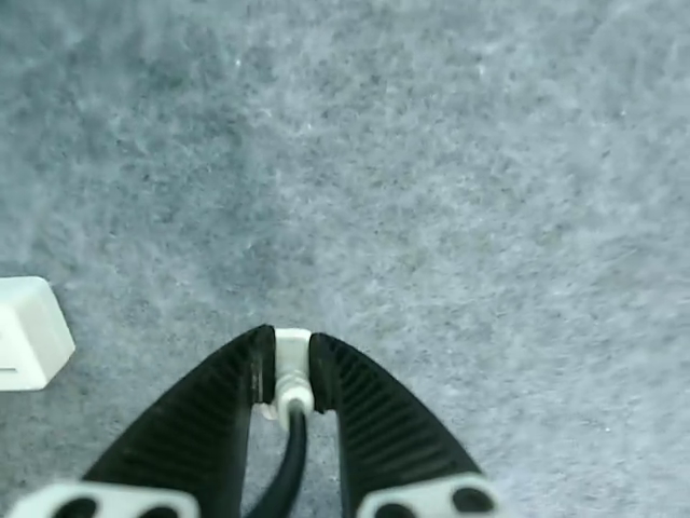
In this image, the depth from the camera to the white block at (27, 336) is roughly 174 mm.
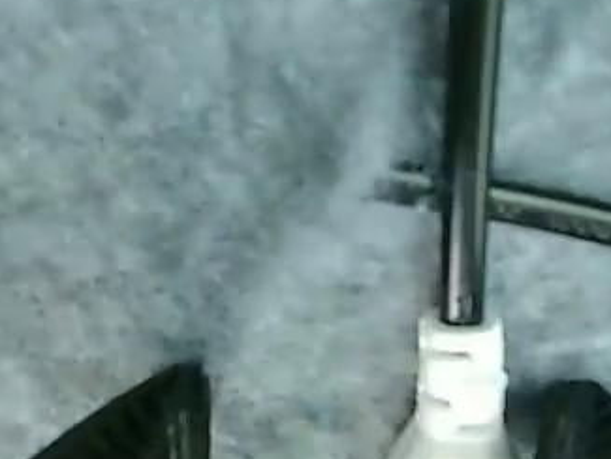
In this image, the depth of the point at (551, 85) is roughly 105 mm.
